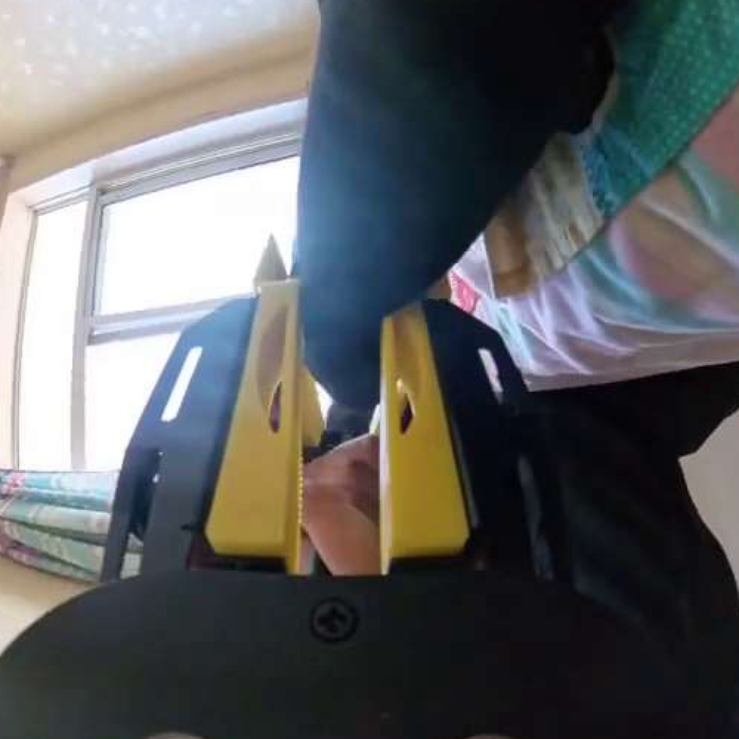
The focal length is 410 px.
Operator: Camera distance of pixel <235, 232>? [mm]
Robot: Around 1902 mm.
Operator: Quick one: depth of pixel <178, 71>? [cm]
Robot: I'd say 164.9 cm.
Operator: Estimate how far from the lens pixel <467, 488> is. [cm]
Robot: Close to 7.3 cm.
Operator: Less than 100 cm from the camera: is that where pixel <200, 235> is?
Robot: no
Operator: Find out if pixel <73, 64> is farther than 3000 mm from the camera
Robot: no
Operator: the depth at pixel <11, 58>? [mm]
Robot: Looks like 1182 mm.
